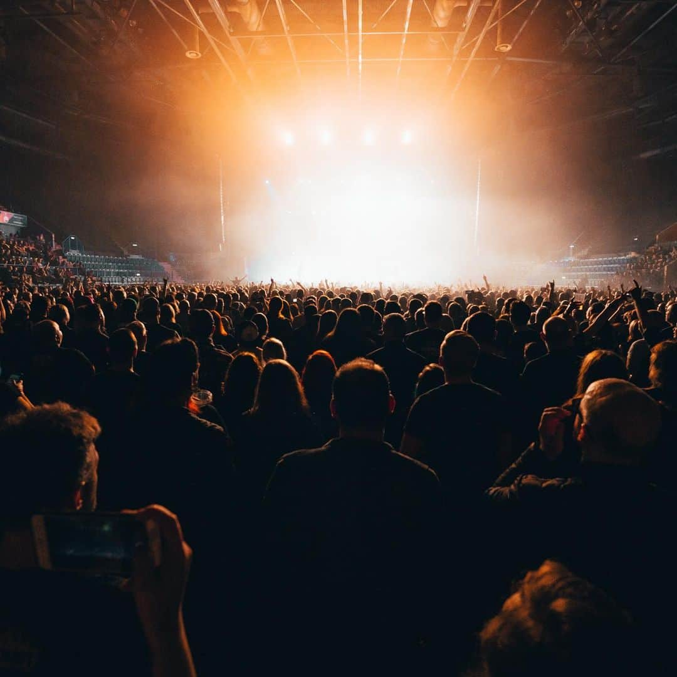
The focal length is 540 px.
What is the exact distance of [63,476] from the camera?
1.30 meters

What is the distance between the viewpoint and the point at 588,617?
100 centimetres

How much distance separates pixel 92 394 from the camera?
3.50 meters

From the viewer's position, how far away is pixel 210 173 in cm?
4369

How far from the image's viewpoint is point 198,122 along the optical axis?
127 feet

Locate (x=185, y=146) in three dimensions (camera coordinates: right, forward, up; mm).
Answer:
(-11457, 40844, 14374)

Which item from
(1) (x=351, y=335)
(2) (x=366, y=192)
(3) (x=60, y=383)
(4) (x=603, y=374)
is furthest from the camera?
(2) (x=366, y=192)

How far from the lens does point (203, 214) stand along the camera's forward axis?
45750 millimetres

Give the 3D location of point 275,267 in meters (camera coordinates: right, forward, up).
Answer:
(-5.98, 51.69, 6.70)

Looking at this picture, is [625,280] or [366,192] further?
[366,192]

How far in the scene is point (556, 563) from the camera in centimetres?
116

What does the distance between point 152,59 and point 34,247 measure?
1129cm

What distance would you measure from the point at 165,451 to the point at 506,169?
1651 inches

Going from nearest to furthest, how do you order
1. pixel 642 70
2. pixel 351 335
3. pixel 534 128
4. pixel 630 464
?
pixel 630 464, pixel 351 335, pixel 642 70, pixel 534 128

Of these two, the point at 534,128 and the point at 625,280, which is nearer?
the point at 625,280

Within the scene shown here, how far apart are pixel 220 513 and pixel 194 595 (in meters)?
0.57

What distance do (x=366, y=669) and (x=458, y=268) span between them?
43.6 metres

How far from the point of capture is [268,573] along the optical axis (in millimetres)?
1998

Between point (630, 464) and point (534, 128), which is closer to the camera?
point (630, 464)

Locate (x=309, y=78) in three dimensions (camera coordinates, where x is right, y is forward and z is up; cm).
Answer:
(-145, 2772, 1324)

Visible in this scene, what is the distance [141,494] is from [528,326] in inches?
208

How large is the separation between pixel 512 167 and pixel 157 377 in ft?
136

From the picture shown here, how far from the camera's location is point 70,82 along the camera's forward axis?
30.2 meters
